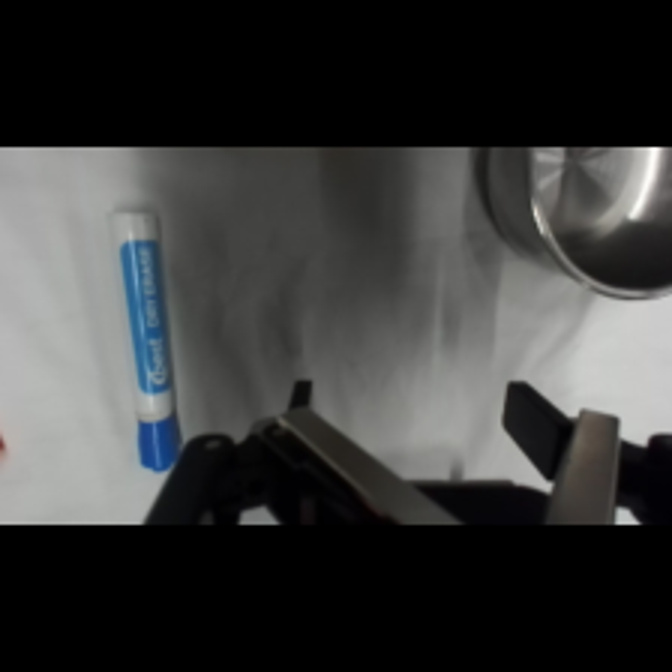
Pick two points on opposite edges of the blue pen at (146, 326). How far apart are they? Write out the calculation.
Real span ≈ 12.2 cm
Edge pixels: (135, 213), (162, 470)
Span in the image = √((162 - 135)² + (470 - 213)²) = 258 px
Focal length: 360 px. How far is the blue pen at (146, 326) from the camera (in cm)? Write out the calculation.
Depth = focal length · real span / span in the image = 360 · 12.2 / 258 = 17.0 cm
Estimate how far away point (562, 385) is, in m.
0.239
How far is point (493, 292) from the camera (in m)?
0.212
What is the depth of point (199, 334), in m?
0.184
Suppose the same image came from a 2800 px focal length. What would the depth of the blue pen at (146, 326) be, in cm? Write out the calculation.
Depth = focal length · real span / span in the image = 2800 · 12.2 / 258 = 132.4 cm
